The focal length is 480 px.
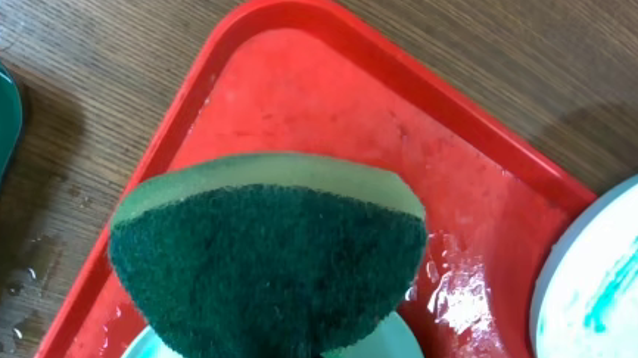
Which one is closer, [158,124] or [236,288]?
[236,288]

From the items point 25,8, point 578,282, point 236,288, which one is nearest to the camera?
point 236,288

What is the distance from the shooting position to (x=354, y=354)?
275mm

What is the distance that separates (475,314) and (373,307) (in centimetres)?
24.4

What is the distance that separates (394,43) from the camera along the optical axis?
265mm

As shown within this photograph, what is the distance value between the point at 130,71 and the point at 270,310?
18.5 cm

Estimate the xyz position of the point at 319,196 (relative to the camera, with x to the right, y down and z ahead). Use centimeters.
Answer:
(0.0, 0.3, 7.9)

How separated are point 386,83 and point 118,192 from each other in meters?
0.151

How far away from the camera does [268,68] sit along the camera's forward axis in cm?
24.5

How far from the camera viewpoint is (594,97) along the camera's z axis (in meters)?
0.307

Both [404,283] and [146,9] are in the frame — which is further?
[146,9]

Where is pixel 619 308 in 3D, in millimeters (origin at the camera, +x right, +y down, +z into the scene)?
(197, 86, 322)

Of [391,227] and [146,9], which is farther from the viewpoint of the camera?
[146,9]

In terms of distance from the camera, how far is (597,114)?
310mm

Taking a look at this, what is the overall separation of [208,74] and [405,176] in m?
0.122

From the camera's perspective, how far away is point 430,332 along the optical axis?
29.7 centimetres

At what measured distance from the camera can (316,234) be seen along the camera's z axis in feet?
0.261

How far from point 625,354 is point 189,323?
357 mm

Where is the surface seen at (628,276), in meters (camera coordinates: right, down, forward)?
(0.198, 0.063, 0.315)

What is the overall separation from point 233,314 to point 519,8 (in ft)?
0.876

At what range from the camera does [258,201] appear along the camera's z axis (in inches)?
3.05

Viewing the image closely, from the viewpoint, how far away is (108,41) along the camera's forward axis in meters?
0.223

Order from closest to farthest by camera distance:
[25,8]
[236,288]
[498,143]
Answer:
1. [236,288]
2. [25,8]
3. [498,143]
